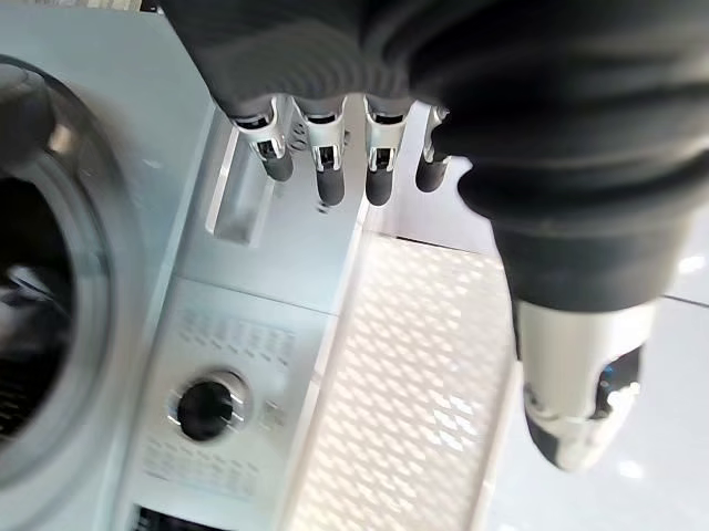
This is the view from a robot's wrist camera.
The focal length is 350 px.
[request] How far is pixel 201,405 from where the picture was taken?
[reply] 0.257 m.
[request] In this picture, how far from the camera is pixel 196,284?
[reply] 0.282 m.
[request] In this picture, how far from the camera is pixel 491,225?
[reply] 0.068 m.
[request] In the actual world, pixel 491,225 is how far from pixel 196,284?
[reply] 0.266 m.
